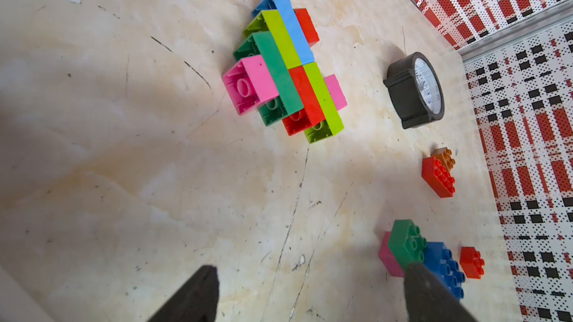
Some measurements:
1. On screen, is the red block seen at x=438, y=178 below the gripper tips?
no
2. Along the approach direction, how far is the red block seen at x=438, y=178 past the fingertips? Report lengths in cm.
25.7 centimetres
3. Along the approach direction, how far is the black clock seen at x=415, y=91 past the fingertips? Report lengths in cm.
29.1 centimetres
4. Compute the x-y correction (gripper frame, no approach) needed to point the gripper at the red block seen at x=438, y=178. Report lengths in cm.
19.2 centimetres to the right / 15.0 centimetres down
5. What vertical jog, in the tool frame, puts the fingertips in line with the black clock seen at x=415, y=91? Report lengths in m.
0.034 metres down
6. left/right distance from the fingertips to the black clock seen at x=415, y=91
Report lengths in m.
0.149 metres to the right
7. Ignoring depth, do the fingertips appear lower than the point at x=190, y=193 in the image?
yes
